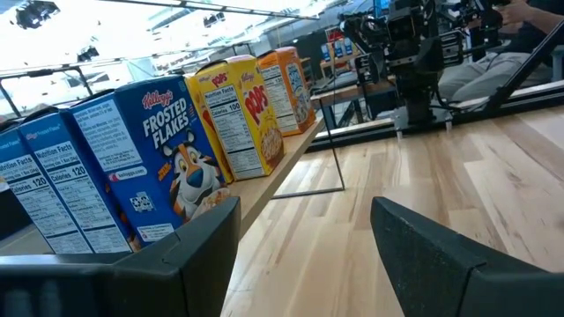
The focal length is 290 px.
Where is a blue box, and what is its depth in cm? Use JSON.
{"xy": [139, 124], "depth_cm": 17.6}
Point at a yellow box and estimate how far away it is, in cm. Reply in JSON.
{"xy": [230, 77], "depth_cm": 27.1}
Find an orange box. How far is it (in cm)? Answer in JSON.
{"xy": [278, 61], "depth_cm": 39.8}
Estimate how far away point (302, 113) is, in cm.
43.9
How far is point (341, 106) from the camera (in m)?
2.08
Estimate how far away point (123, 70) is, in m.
4.12
